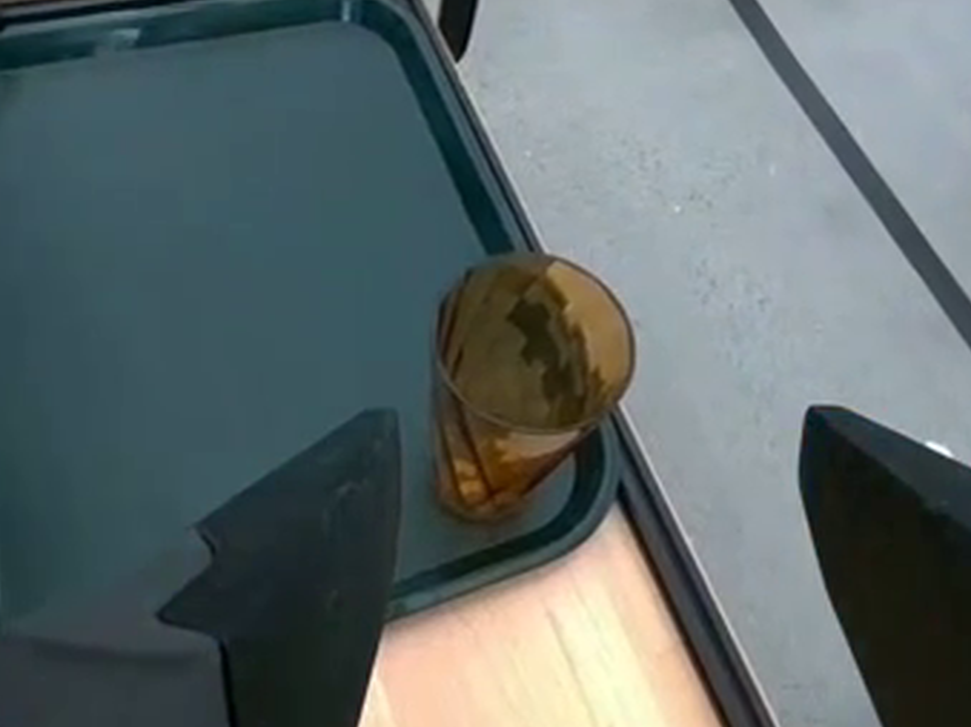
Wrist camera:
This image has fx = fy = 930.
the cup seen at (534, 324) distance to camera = 442 millimetres
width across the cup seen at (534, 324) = 85 millimetres
